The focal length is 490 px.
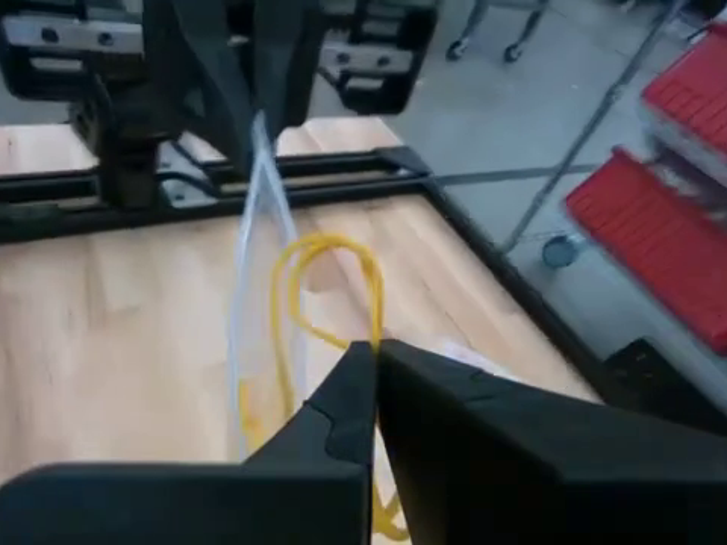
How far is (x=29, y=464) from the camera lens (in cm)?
29.9

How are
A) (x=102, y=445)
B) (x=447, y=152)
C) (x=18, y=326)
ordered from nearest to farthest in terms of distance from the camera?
(x=102, y=445) < (x=18, y=326) < (x=447, y=152)

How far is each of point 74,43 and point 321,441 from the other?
19.9cm

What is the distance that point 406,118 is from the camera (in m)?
2.54

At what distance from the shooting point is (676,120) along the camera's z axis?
3.866ft

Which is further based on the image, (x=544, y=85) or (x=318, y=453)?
(x=544, y=85)

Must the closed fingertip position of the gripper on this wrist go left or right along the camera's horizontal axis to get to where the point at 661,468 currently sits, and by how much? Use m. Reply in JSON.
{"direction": "right", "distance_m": 0.023}

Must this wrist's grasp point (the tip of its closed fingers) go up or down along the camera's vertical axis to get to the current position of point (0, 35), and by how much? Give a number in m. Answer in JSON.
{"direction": "up", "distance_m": 0.109}

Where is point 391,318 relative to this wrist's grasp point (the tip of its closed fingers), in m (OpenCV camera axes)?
(0.025, 0.027, 0.381)

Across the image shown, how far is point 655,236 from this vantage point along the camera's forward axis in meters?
1.30

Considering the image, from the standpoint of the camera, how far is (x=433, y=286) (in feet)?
1.78

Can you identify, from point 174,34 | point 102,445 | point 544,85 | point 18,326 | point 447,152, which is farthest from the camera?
point 544,85

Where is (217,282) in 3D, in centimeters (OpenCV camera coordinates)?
(-13.8, 0.9, 45.1)

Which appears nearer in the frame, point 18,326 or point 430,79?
point 18,326

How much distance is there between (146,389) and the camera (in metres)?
0.36

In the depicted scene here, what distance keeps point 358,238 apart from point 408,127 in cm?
204.3

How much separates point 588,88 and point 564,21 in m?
1.36

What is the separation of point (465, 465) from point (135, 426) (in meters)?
0.34

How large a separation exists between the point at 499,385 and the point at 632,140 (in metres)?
1.64

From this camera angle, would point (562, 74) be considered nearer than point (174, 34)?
No

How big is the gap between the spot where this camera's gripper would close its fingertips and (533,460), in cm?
6.1

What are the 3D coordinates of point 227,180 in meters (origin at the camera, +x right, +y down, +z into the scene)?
(-0.150, -0.101, 0.532)

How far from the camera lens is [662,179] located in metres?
1.32

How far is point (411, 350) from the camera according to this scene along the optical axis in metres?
0.10

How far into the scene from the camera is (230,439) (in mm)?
353

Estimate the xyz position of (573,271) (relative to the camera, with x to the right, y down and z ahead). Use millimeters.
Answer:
(789, -2, 1919)

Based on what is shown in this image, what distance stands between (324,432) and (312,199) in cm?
52.0
